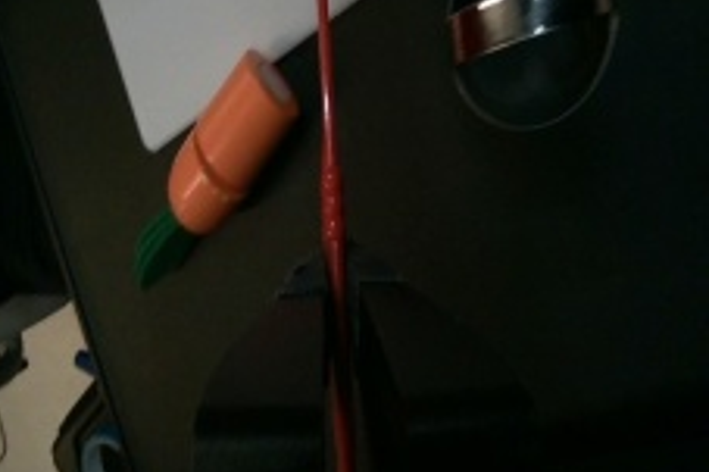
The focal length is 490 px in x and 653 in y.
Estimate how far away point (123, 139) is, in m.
0.296
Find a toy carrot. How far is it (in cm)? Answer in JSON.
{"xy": [229, 148], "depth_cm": 23.2}
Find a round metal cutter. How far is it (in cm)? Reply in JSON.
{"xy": [535, 20], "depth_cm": 13.4}
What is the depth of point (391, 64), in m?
0.220
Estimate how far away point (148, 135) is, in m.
0.287
